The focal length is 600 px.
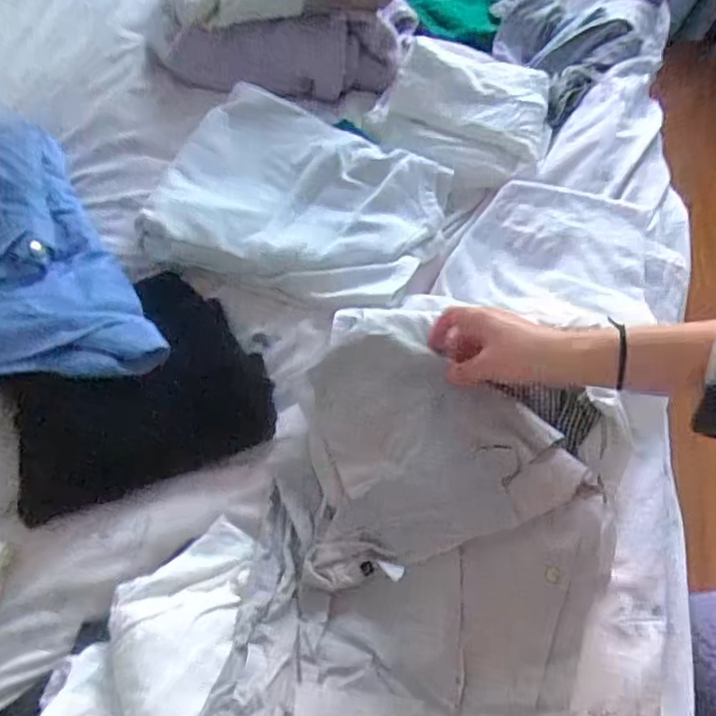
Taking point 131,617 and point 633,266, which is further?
point 633,266

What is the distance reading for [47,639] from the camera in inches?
18.95

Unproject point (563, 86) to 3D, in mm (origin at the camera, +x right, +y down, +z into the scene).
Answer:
(278, -367, 812)

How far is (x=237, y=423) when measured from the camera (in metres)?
0.58

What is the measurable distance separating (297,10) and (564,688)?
811mm

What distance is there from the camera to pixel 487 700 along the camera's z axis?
0.46 metres

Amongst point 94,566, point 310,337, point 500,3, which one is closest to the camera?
point 94,566

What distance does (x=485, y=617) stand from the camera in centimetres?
48.2

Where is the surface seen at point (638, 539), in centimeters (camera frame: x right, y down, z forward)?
(24.2, 15.7, 51.1)

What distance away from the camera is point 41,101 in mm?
770

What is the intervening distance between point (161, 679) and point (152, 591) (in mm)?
76

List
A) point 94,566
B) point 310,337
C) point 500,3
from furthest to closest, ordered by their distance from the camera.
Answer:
point 500,3 → point 310,337 → point 94,566

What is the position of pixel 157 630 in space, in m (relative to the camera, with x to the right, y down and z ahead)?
(-0.149, 0.202, 0.437)

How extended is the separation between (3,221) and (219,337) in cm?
24.2

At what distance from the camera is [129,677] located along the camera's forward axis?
423 millimetres

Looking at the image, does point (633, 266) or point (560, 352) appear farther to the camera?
point (633, 266)

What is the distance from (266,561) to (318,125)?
1.699 feet

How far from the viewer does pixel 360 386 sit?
1.726ft

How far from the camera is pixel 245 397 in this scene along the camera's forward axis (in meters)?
0.59

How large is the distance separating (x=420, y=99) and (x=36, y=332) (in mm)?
525

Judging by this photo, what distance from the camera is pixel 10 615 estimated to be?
48.4 cm

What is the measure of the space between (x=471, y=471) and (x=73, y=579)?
0.35m
